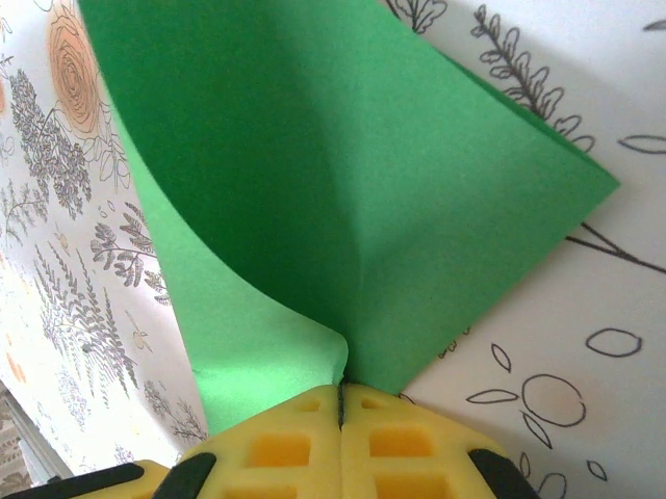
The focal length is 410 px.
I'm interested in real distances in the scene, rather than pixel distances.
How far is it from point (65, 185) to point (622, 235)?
20.3 centimetres

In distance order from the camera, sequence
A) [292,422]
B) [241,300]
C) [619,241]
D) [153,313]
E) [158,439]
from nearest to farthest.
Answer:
[619,241] < [292,422] < [241,300] < [153,313] < [158,439]

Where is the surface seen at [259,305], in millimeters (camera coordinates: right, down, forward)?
(-18, 13, 94)

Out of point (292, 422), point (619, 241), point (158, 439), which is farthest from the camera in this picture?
point (158, 439)

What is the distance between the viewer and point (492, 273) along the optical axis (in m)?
0.063

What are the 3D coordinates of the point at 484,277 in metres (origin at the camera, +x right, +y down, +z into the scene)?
(0.023, 0.004, 0.064)

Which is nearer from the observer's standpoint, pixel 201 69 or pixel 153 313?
pixel 201 69

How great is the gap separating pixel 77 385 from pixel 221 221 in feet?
0.818

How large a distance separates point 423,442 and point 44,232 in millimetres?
234

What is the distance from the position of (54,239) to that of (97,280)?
51 mm

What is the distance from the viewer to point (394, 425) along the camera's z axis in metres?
0.070

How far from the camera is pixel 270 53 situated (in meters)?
0.074

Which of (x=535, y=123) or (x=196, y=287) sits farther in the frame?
(x=196, y=287)

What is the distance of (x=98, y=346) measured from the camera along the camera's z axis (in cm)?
21.1

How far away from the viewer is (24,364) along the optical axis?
0.383 m

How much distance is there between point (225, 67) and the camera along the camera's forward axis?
0.254 feet

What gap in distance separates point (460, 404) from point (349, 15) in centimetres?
7.0

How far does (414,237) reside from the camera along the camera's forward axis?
6.9cm

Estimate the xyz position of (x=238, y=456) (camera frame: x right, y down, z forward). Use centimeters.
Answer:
(-1.5, 3.2, 6.2)

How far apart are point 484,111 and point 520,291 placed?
0.027 m

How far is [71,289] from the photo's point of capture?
21.6 centimetres

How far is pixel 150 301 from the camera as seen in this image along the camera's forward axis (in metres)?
0.152

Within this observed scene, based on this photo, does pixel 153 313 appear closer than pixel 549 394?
No
